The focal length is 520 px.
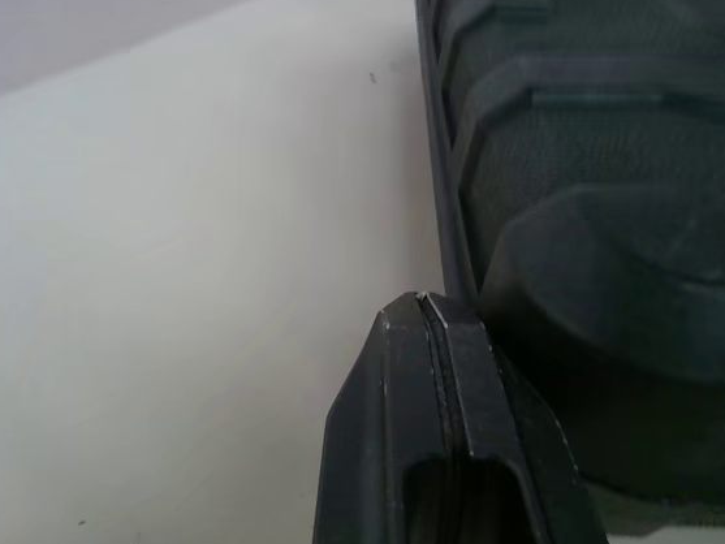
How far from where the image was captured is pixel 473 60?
12.7 cm

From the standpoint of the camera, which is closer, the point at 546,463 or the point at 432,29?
the point at 546,463

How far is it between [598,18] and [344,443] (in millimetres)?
115

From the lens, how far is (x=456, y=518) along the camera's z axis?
6.1cm

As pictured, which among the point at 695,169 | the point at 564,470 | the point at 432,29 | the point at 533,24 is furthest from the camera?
the point at 432,29

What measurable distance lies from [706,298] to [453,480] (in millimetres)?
37

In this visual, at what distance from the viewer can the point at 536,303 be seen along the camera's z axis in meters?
0.068

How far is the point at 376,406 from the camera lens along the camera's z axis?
6.4 centimetres

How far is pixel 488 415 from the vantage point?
0.062 meters

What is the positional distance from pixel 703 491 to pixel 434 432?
0.154ft

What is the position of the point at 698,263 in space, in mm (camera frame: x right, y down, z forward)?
(42, -1, 63)

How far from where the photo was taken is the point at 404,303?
8.1cm

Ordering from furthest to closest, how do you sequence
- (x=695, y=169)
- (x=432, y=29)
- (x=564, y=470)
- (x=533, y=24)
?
(x=432, y=29) > (x=533, y=24) > (x=695, y=169) > (x=564, y=470)

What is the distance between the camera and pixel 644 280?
0.062m

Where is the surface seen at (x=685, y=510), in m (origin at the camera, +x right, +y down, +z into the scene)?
(0.049, 0.036, 0.075)

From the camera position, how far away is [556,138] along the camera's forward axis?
0.093 meters

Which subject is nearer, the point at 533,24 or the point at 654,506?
the point at 654,506

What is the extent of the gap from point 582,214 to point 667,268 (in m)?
0.013

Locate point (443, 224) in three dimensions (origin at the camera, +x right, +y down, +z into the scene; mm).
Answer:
(18, -10, 113)

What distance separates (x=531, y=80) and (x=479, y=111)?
0.012 meters

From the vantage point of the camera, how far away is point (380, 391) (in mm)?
66

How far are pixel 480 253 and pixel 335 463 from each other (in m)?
0.056

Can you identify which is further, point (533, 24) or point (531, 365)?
point (533, 24)
